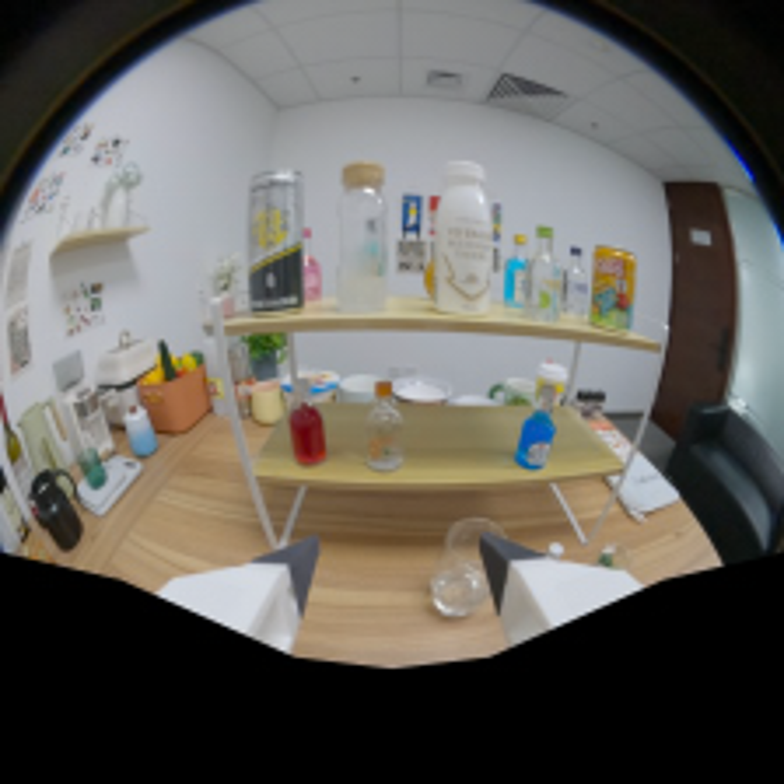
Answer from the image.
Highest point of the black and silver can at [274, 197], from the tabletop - 46cm
